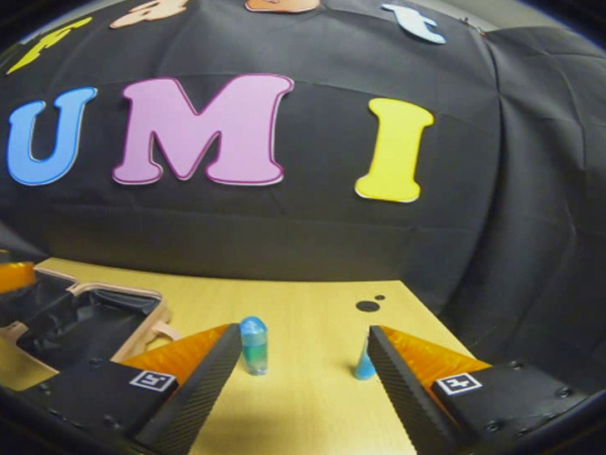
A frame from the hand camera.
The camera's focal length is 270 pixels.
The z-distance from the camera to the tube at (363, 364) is 33.3 centimeters.
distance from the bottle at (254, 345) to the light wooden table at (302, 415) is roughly 13.1 centimeters
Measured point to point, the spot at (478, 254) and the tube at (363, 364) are 61.4 centimeters apart.
